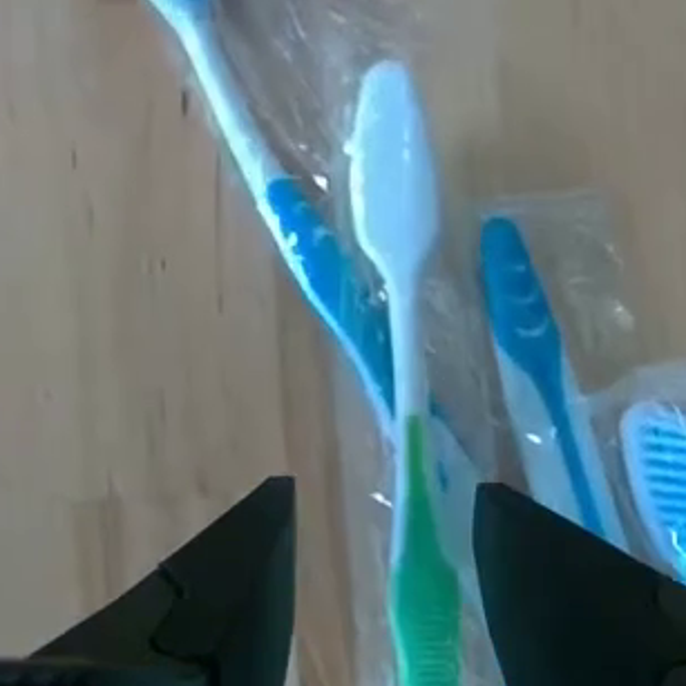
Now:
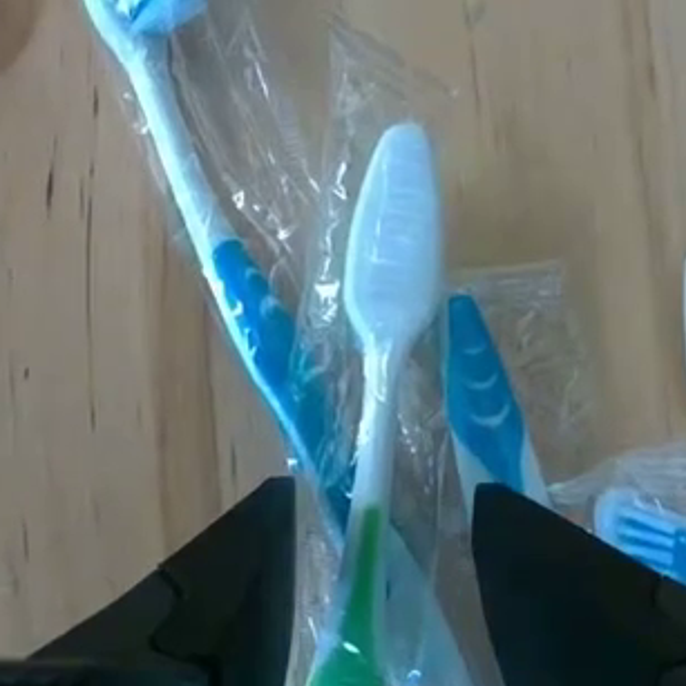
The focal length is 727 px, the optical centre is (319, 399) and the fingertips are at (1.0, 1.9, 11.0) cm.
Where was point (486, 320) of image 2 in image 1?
[525, 240]
